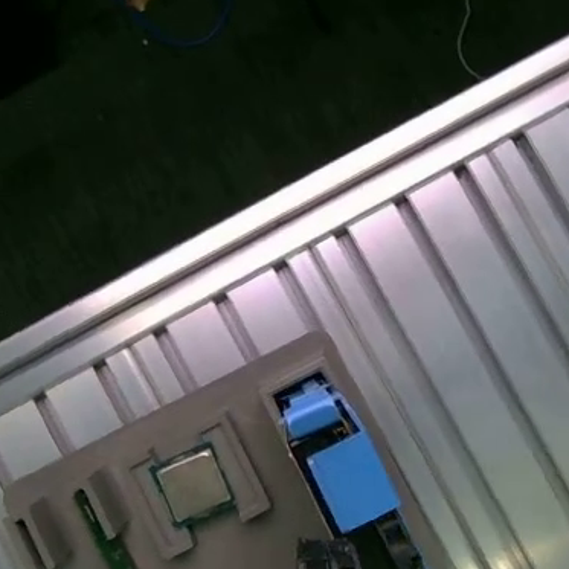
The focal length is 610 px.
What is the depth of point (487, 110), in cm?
35.6
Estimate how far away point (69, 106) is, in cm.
117.8
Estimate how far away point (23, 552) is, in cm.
31.4
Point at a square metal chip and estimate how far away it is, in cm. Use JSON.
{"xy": [191, 479], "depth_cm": 32.5}
